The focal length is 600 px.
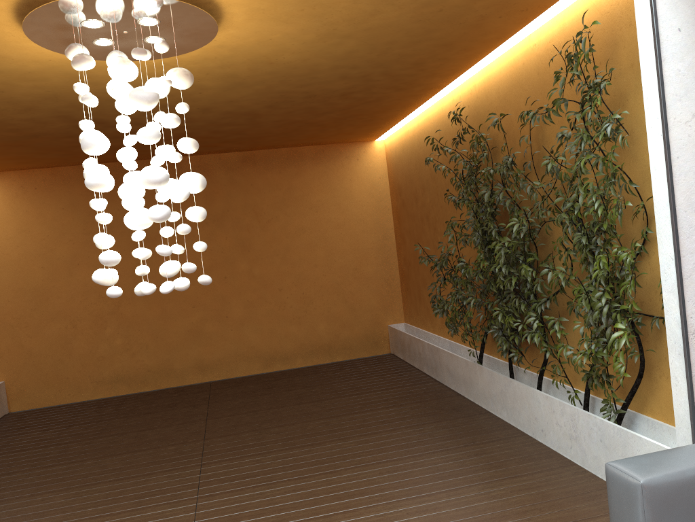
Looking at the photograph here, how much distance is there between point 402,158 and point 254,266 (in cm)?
243

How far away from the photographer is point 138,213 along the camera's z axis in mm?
3157

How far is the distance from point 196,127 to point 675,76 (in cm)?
464

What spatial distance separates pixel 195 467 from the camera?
188 inches

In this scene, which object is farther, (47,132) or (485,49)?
(47,132)

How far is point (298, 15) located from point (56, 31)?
1316 mm

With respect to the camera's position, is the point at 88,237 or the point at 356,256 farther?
the point at 356,256

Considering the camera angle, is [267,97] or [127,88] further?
[267,97]

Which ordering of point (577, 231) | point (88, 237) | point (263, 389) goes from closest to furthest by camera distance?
point (577, 231) → point (263, 389) → point (88, 237)

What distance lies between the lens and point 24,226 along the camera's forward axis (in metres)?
7.57

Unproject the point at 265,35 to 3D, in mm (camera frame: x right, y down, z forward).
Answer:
(-517, -1422, 3804)

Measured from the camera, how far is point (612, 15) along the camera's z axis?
138 inches

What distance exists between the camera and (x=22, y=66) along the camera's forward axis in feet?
12.6

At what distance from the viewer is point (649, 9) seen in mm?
2866

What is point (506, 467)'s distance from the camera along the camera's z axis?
13.3 ft

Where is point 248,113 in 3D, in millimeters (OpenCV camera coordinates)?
(-971, -1442, 5877)

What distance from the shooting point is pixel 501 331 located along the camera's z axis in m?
4.72

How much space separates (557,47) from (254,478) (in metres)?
3.70

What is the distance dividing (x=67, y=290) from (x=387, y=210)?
4350 millimetres

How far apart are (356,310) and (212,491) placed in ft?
14.5

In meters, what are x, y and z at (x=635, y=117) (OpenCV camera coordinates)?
(1.63, -0.81, 3.42)

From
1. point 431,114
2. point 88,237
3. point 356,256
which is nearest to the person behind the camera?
point 431,114

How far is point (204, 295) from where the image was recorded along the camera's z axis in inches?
316
